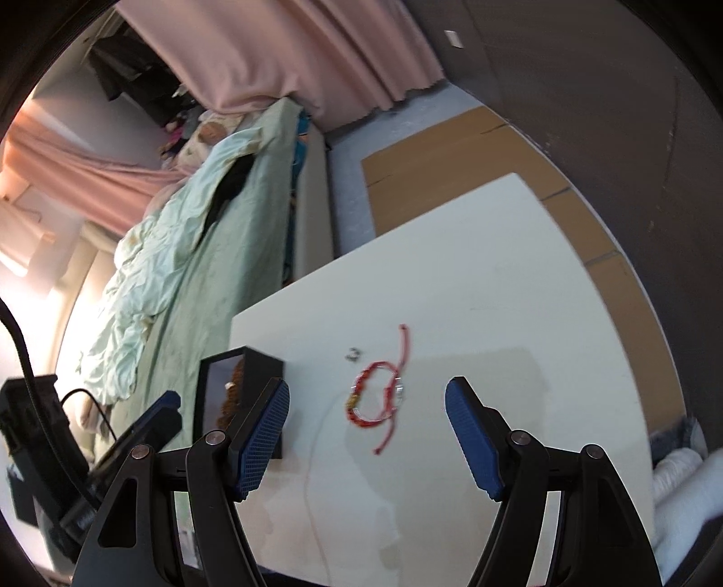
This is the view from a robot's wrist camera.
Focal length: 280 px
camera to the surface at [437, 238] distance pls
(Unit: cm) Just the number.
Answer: 26.4
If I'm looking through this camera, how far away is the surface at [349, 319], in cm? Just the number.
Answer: 28.5
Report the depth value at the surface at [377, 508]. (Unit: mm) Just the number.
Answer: 189
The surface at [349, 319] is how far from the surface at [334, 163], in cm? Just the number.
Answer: 134.5
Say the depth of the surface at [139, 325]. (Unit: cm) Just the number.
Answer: 70.7
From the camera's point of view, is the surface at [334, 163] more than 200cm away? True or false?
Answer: False.
